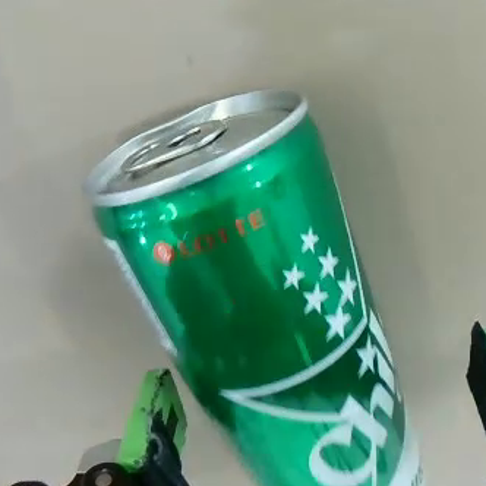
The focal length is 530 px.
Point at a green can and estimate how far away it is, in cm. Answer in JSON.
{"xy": [221, 218], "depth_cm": 9.7}
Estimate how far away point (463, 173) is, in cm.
14.4
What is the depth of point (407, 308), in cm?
16.2
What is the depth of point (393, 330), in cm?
16.6
